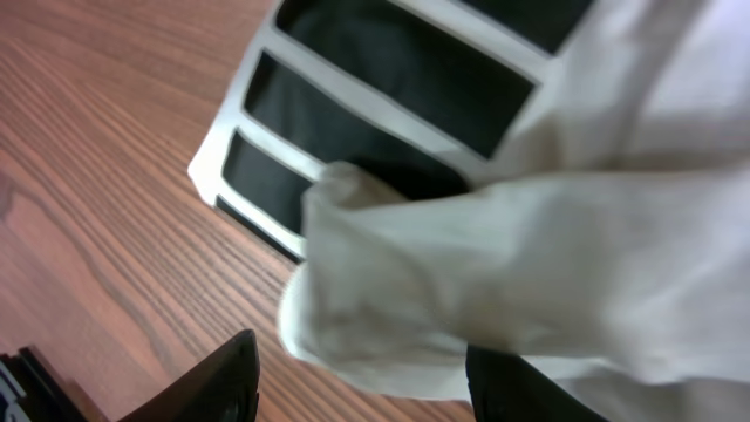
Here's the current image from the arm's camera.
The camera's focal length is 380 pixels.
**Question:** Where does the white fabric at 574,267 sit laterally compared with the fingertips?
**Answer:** right: 43 millimeters

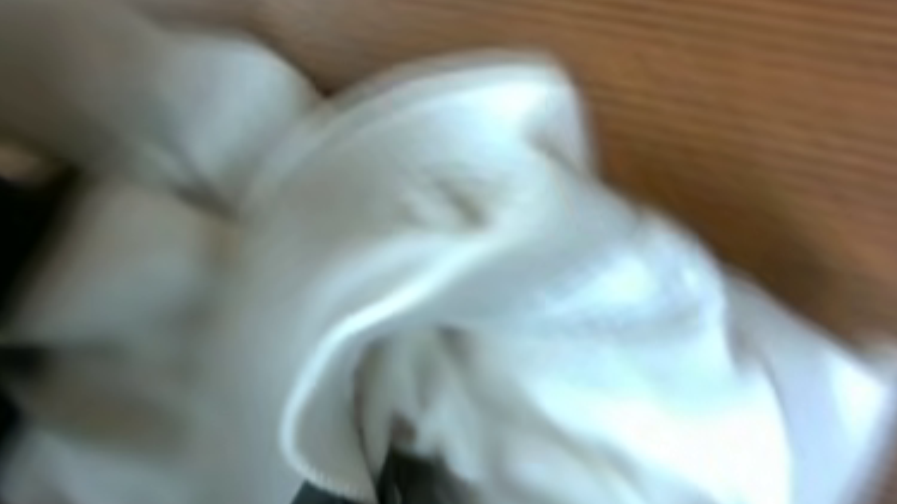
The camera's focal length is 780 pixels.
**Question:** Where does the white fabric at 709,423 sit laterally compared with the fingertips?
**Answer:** right: 47 millimeters

